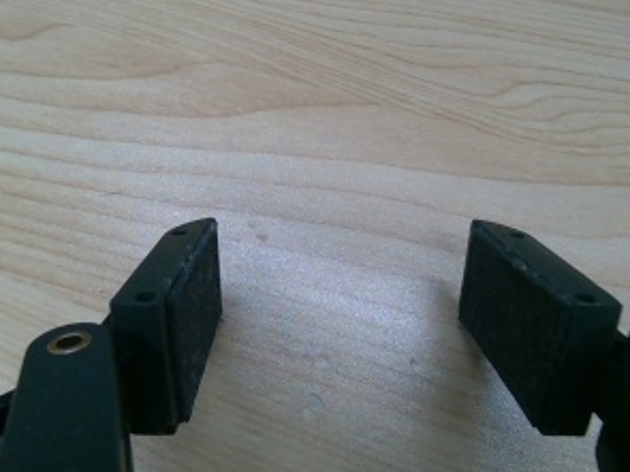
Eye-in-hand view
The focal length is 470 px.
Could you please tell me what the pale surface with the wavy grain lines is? A wood-grain surface
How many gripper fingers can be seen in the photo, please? There are two gripper fingers in view.
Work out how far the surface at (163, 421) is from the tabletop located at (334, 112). 98 millimeters
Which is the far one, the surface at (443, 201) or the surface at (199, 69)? the surface at (199, 69)
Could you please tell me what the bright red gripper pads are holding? The pads are black, and they're holding nothing.
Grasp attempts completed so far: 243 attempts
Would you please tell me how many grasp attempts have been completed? 243 attempts
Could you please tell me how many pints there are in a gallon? There are eight pints in a gallon.
